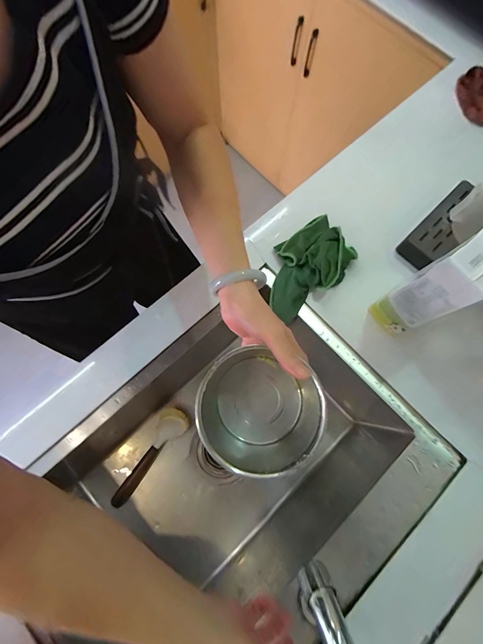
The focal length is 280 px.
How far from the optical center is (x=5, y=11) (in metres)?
0.146

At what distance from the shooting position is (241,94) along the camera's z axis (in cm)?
125.2

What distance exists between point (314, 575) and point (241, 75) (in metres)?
1.564

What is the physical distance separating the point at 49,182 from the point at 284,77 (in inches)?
48.15

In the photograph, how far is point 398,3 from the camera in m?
0.716

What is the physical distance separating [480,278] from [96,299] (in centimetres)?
55.6

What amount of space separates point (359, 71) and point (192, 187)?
2.967ft

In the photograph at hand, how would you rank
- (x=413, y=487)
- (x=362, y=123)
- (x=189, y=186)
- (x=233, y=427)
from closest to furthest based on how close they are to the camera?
(x=189, y=186) → (x=233, y=427) → (x=413, y=487) → (x=362, y=123)

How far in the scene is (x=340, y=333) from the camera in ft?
1.587

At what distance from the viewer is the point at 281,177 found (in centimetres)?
144.5

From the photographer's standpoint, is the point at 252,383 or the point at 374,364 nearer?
the point at 252,383

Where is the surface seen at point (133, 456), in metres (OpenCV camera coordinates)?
(-0.241, 0.298, 0.628)

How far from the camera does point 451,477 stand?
43.5cm

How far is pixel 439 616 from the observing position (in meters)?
0.391

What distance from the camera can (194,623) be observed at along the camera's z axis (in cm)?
26.0

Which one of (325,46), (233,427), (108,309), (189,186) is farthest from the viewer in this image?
(325,46)

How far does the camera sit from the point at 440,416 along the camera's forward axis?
1.498ft

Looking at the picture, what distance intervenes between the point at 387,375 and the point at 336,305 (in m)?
0.143

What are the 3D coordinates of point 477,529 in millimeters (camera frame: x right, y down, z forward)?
(352, 310, 421)

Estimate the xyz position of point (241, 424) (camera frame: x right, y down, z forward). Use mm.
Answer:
(0, 142, 392)

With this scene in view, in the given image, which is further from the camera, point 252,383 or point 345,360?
point 345,360

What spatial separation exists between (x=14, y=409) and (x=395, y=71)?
1.164 m

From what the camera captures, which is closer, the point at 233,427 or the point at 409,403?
the point at 233,427
